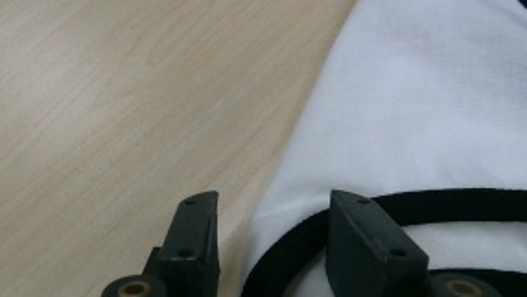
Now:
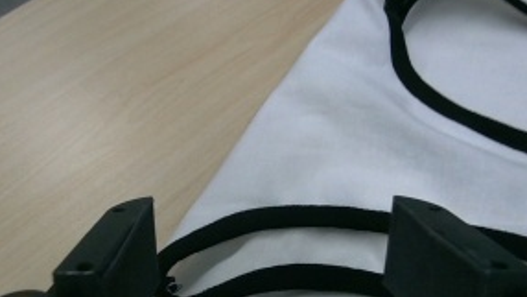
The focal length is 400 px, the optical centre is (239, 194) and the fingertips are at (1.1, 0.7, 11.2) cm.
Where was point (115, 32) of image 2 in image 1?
out of view
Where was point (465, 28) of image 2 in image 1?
out of view
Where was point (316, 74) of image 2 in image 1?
out of view
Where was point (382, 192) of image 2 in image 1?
[521, 161]
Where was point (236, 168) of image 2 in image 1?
[316, 142]
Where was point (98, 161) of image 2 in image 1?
[117, 117]
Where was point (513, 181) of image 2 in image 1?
out of view
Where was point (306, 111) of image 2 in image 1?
[398, 50]
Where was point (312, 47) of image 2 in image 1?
out of view
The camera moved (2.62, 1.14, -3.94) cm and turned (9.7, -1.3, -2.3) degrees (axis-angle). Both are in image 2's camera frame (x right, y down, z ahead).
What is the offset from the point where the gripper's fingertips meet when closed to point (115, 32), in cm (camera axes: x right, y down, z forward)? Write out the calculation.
Match in image 1: out of view, so can't triangulate
Estimated depth ≈ 24.4 cm
Right of the camera = (x − centre x) × depth ÷ focal length = (115 − 239) × 24.4 ÷ 400 = -7.6 cm
Down from the camera = (y − centre y) × depth ÷ focal length = (32 − 194) × 24.4 ÷ 400 = -9.9 cm
From the fingertips = (right, down, depth) − fingertips = (-7.6, -9.9, 24.4) − (1.1, 0.7, 11.2) = (-8.7, -10.6, 13.2) cm
If I closed now, would that point be between the fingertips? no
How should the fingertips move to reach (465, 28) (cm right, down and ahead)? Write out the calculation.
Match in image 1: out of view, so can't triangulate
Estimated depth ≈ 19.2 cm
Right of the camera ≈ 11.0 cm
Down from the camera ≈ -8.1 cm
From the fingertips = (right, down, depth) − fingertips = (11.0, -8.1, 19.2) − (1.1, 0.7, 11.2) = (9.9, -8.8, 8.0) cm
If I closed now, would that point be between the fingertips? no
